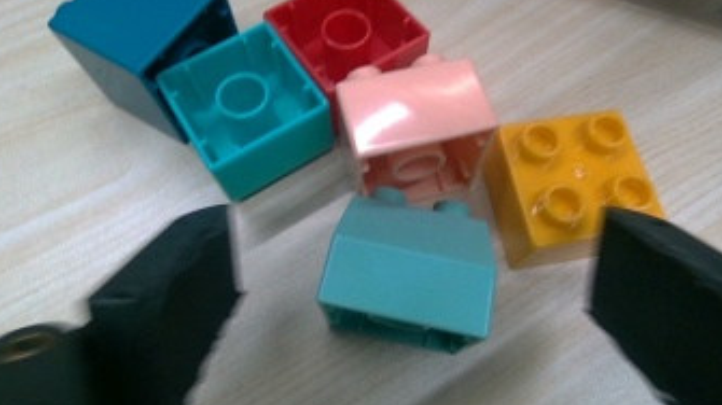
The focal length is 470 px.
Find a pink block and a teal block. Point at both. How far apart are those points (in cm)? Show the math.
Pink block: pixel (419, 119), depth: about 10.0 cm
Teal block: pixel (244, 95), depth: about 11.7 cm
Gap in the image plane: about 4.3 cm
Depth gap = 11.7 - 10.0 = 1.7 cm
Total distance = sqrt(gap in the image plane^2 + depth gap^2) = sqrt(4.3^2 + 1.7^2) = 4.6 cm
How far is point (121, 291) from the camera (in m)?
0.062
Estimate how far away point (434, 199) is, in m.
0.127
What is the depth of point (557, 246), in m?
0.106
